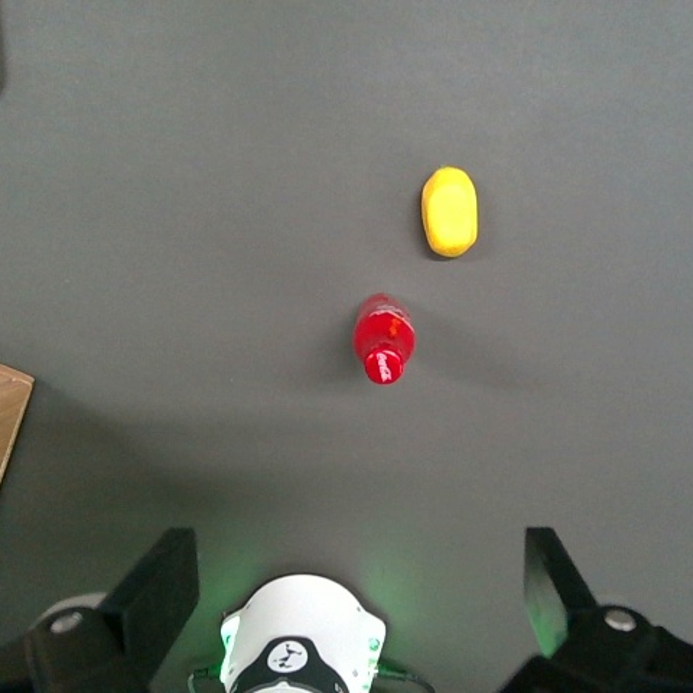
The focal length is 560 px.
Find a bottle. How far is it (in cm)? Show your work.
Pixel: (384, 335)
Opposite edges: (354, 339), (415, 339)
Span in the image = 415 - 354 = 61 px
Actual span ~ 4.9 cm
Distance = focal length * actual span / span in the image = 560 * 4.9 / 61 = 45.0 cm
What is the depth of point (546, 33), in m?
0.511
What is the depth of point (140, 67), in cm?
50.6
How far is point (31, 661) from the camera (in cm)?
8.8
